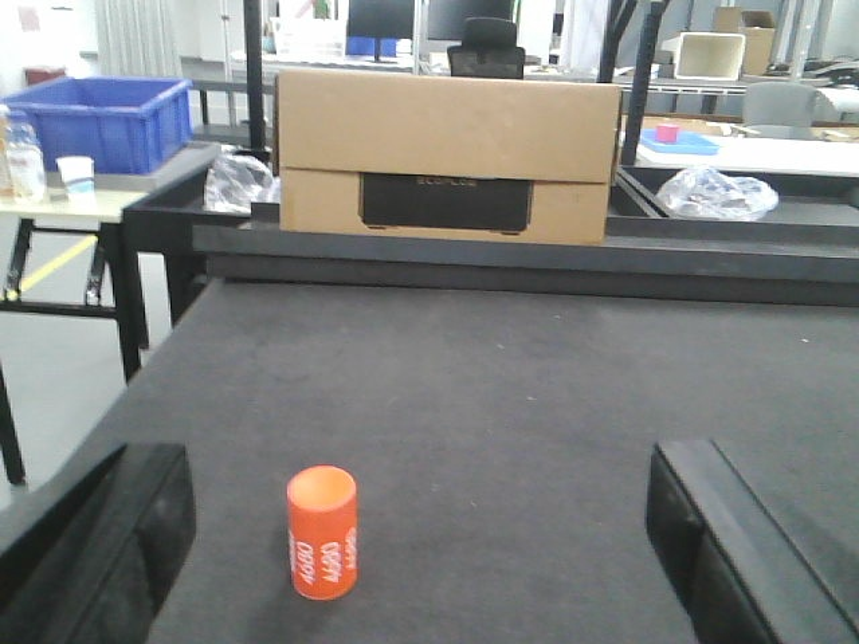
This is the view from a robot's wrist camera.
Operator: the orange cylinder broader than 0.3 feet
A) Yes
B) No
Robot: B
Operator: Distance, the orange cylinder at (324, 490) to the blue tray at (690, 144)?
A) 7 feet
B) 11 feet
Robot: A
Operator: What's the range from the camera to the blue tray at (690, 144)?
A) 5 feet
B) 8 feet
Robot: B
